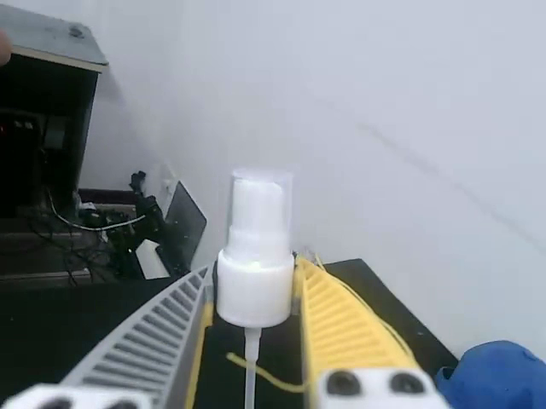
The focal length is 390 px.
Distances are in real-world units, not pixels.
Prompt: What distance is there between the point at <278, 106> and the point at <140, 78>?
Response: The point at <278, 106> and the point at <140, 78> are 836 mm apart.

Prompt: camera to the point at <140, 78> distance pls
Response: The point at <140, 78> has a depth from the camera of 1593 mm.

Prompt: Could you estimate how far the point at <157, 365> is from the camera?
Response: Relative to the camera, the point at <157, 365> sits at a depth of 84 mm.

Prompt: I want to know how far the point at <270, 159> is from the camera.
Response: The camera sees the point at <270, 159> at a depth of 1038 mm.

Prompt: I need to know which is nearer the camera, the point at <118, 272> or the point at <500, 316>.
Response: For the point at <118, 272> versus the point at <500, 316>, closer to the camera is the point at <500, 316>.

Prompt: Which lies at the greater depth: the point at <118, 173> or the point at <278, 106>?
Response: Measured from the camera, the farther of the point at <118, 173> and the point at <278, 106> is the point at <118, 173>.

